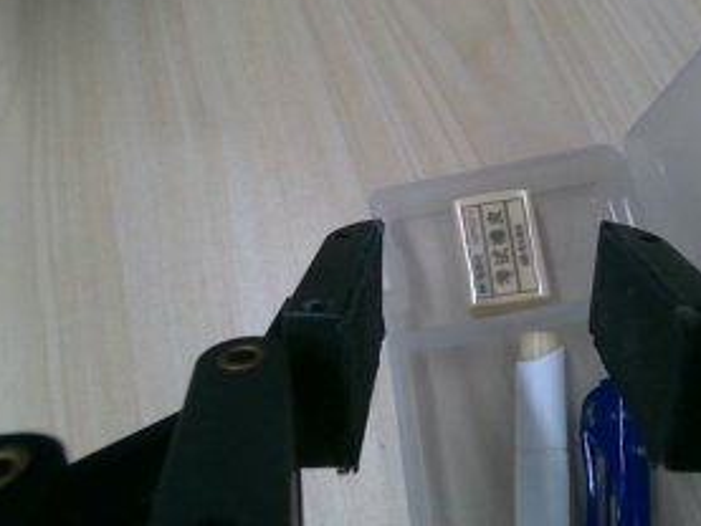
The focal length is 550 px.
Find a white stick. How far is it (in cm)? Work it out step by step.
Position in the image: (542, 423)
Endpoints: (514, 428), (568, 428)
Size in the image = 568 - 514 = 54 px
Actual size ≈ 1.3 cm
Distance = focal length × actual size / size in the image = 550 × 1.3 / 54 = 13.2 cm
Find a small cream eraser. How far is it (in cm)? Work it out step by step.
Position in the image: (504, 249)
Endpoints: (489, 193), (512, 304)
Size in the image = √((512 - 489)² + (304 - 193)²) = 113 px
Actual size ≈ 3.2 cm
Distance = focal length × actual size / size in the image = 550 × 3.2 / 113 = 15.6 cm
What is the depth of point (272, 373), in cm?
6.3
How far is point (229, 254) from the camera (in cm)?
17.5
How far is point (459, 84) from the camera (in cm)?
19.0
